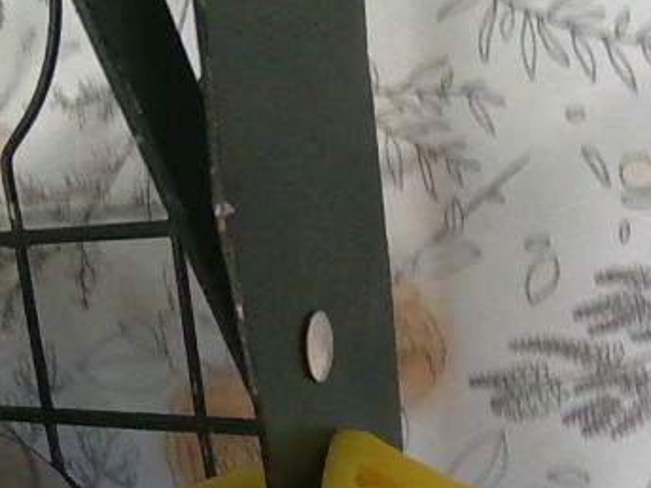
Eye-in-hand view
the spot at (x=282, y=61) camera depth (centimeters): 8.3
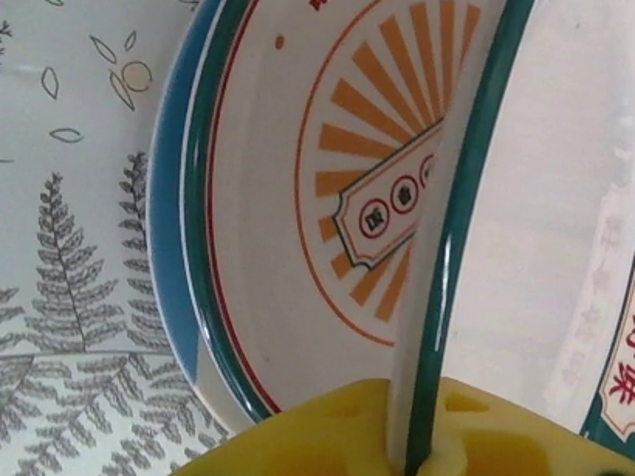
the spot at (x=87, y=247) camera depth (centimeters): 15.5
